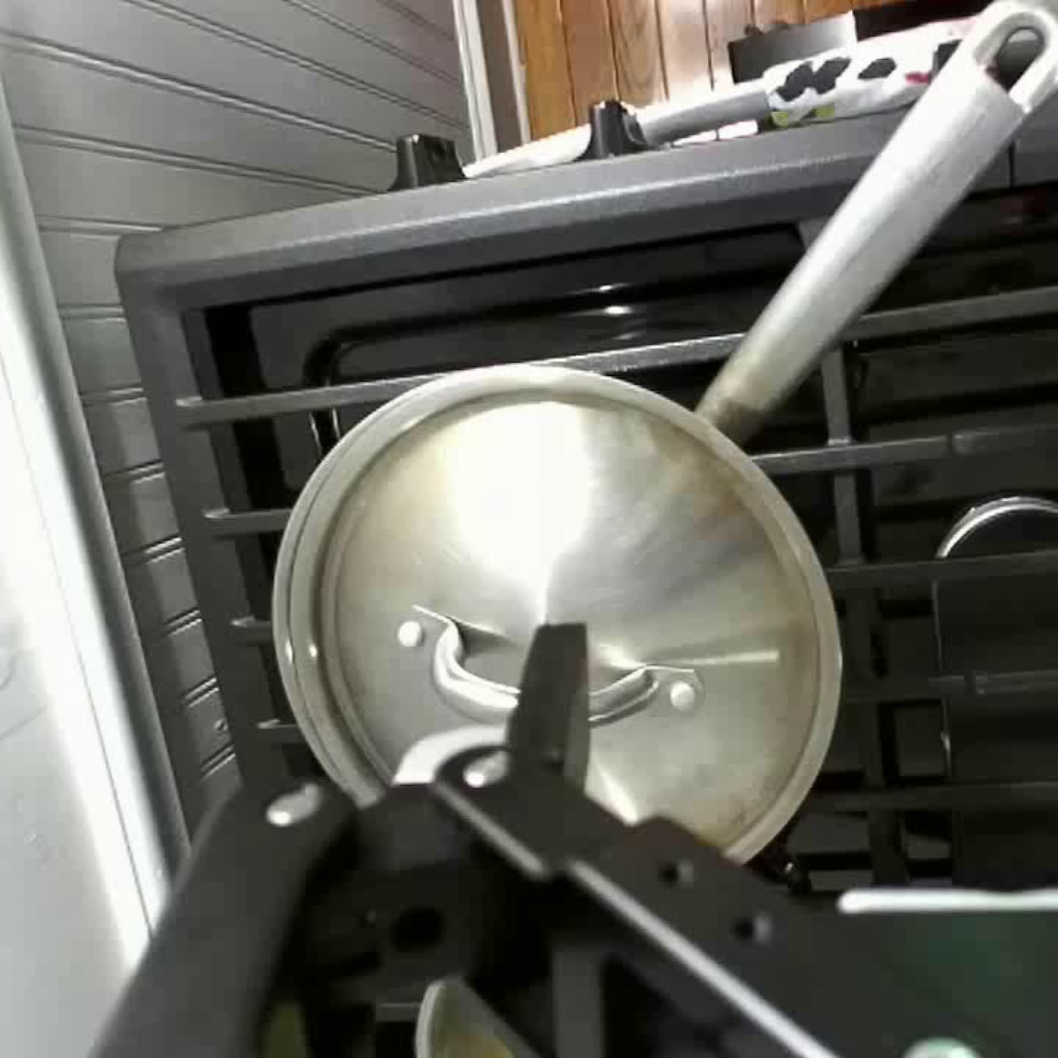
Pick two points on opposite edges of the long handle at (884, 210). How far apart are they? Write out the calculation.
Real size ≈ 2.6 cm
Endpoints: (854, 186), (923, 241)
Size in pixels = √((923 − 854)² + (241 − 186)²) = 88 px
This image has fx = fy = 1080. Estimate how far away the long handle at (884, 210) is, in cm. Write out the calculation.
Depth = focal length × real size ÷ size in pixels = 1080 × 2.6 ÷ 88 = 31.9 cm
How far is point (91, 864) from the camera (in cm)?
54.6
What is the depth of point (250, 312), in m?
0.491
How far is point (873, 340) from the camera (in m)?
0.446
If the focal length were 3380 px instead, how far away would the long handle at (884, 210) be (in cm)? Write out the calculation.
Depth = focal length × real size ÷ size in pixels = 3380 × 2.6 ÷ 88 = 99.9 cm
